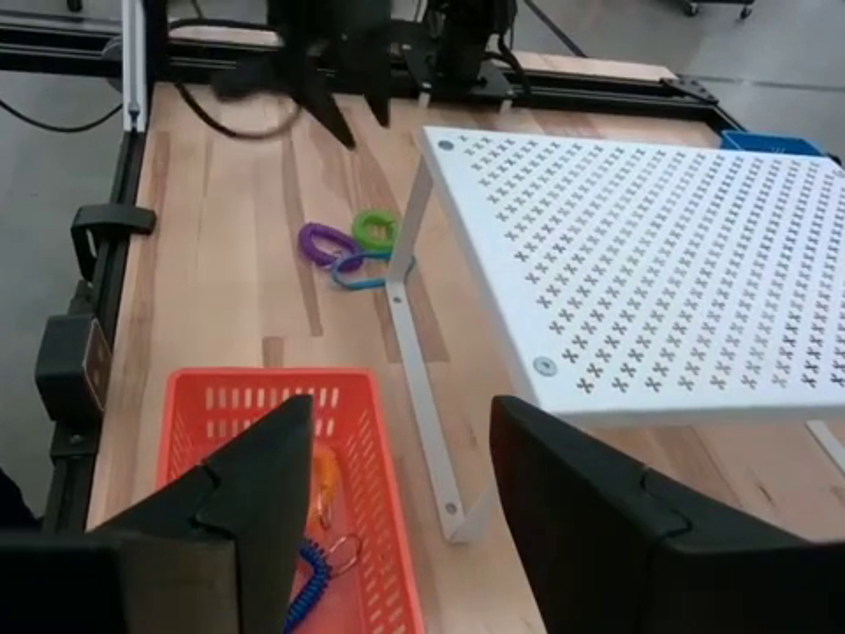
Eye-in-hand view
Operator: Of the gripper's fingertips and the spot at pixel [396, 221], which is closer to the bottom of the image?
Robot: The gripper's fingertips
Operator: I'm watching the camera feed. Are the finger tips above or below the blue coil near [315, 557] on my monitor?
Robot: Above
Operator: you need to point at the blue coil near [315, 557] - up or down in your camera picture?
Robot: Down
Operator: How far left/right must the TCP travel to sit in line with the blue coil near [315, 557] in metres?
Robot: 0.028m to the left
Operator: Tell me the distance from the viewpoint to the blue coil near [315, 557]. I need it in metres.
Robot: About 0.296m
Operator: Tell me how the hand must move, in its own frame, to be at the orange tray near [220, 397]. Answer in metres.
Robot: 0.082m to the left, 0.096m down, 0.187m forward
